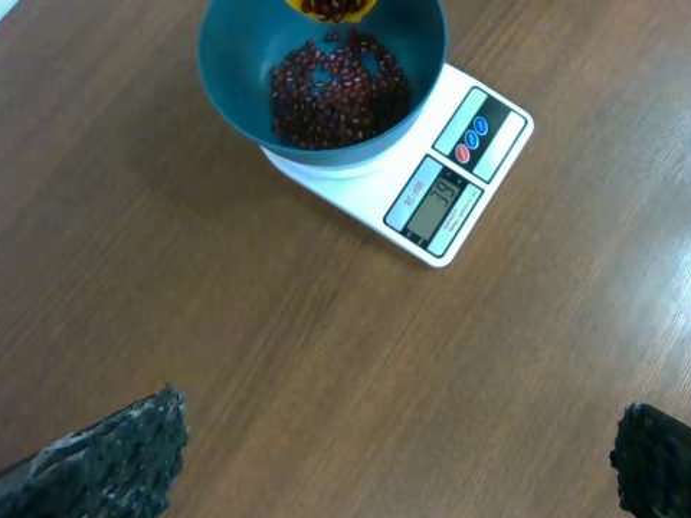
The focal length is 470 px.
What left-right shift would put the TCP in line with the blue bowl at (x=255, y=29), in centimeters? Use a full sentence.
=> Measured left/right from the fingertips, the blue bowl at (x=255, y=29) sits 11.7 centimeters to the left.
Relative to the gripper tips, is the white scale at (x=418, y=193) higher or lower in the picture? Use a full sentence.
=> The white scale at (x=418, y=193) is higher in the picture.
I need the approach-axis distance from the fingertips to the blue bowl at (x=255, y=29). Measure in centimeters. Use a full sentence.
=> Along the gripper's pointing direction, the blue bowl at (x=255, y=29) lies ahead of the fingertips by 32.6 centimeters.
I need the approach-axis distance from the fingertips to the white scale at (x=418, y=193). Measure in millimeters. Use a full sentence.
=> Depth-wise, along the approach, the white scale at (x=418, y=193) lies in front of the fingers by 289 millimeters.
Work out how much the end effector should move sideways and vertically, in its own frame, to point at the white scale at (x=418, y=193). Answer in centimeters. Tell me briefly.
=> Shift 0.8 centimeters to the right and 4.5 centimeters down.
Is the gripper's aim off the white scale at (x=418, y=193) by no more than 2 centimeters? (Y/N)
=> N
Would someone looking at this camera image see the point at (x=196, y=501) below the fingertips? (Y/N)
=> Y.
